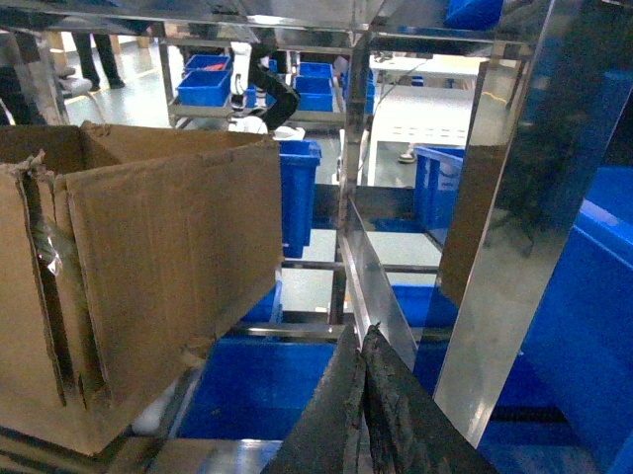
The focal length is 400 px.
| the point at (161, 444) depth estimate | 29.1 centimeters |
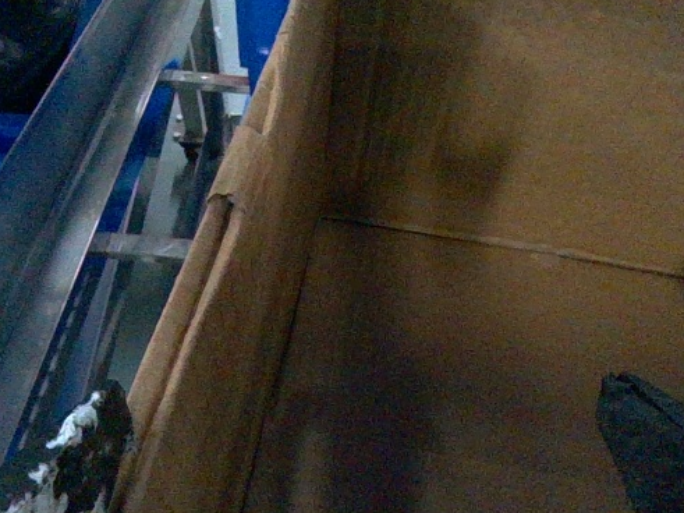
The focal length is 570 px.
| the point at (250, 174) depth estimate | 14.3 centimeters |
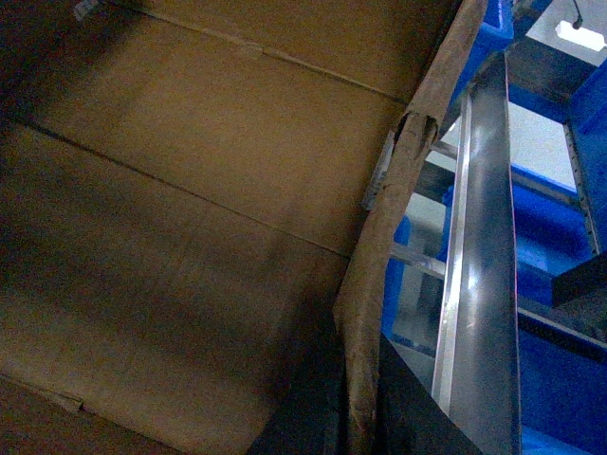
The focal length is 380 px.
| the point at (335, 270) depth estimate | 26.3 centimeters |
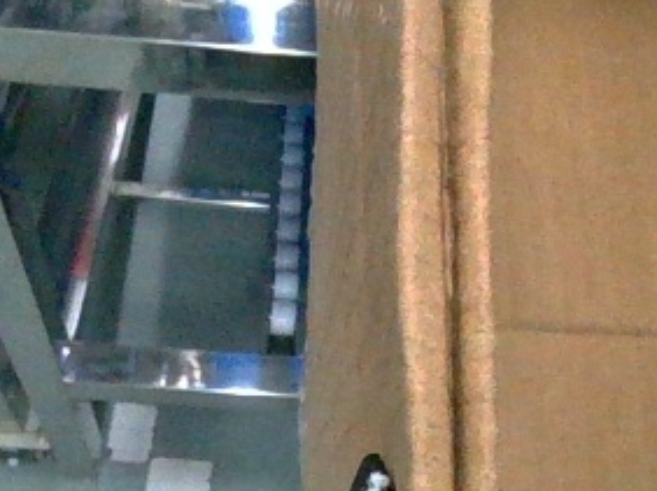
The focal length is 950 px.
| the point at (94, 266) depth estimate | 88.3 centimeters |
